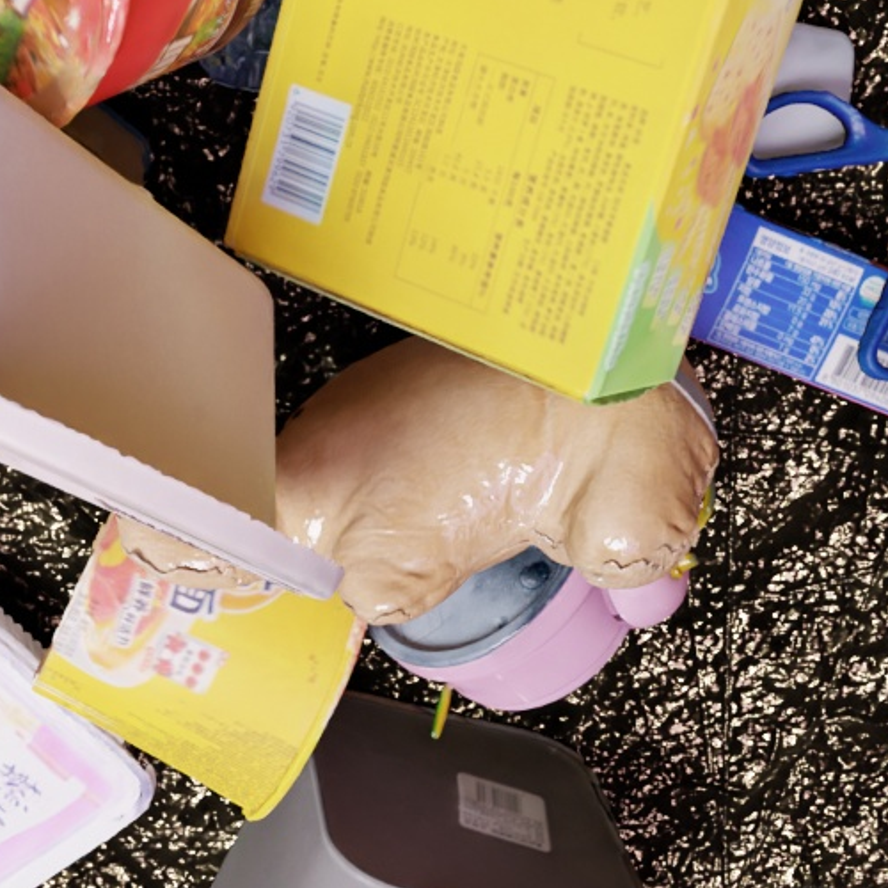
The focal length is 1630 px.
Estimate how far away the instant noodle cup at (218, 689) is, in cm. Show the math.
Endpoints: (65, 608), (326, 725)
Real size ≈ 12.0 cm
Size in the image = √((326 − 65)² + (725 − 608)²) = 286 px
Distance = focal length × real size / size in the image = 1630 × 12.0 / 286 = 68.4 cm
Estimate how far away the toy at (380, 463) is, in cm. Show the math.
Endpoints: (118, 523), (714, 432)
Real size ≈ 23.2 cm
Size in the image = √((714 − 118)² + (523 − 432)²) = 603 px
Distance = focal length × real size / size in the image = 1630 × 23.2 / 603 = 62.7 cm
